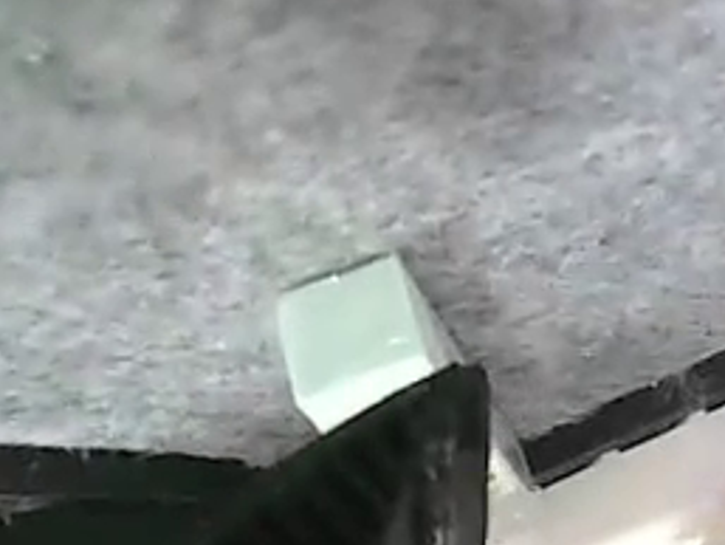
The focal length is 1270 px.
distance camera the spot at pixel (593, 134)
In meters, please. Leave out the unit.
0.137
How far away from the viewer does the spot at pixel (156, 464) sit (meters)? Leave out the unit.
0.176
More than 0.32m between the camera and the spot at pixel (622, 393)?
No.
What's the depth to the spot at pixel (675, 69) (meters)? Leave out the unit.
0.130
